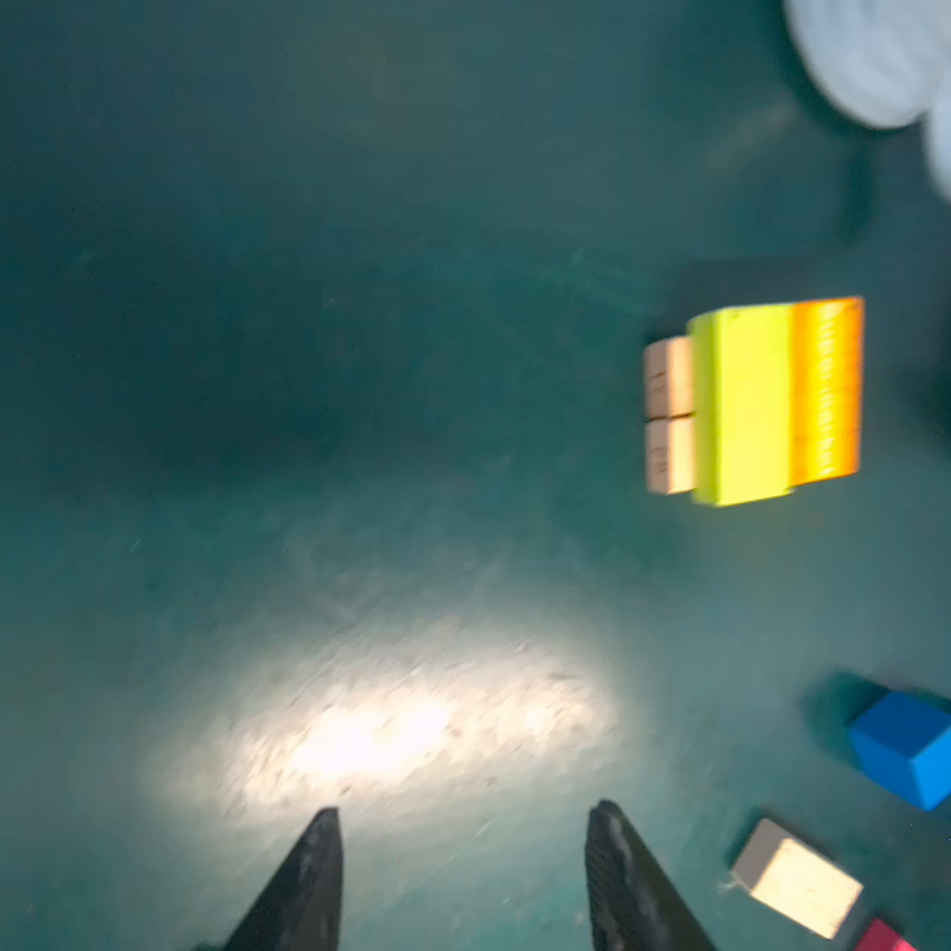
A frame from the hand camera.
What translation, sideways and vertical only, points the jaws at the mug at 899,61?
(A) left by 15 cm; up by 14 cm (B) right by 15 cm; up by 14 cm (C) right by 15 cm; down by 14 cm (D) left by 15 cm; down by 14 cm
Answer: (B)
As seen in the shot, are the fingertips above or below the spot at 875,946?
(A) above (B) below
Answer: (A)
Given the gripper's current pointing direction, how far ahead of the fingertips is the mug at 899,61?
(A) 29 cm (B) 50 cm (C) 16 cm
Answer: (C)
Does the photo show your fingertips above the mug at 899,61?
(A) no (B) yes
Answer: (A)
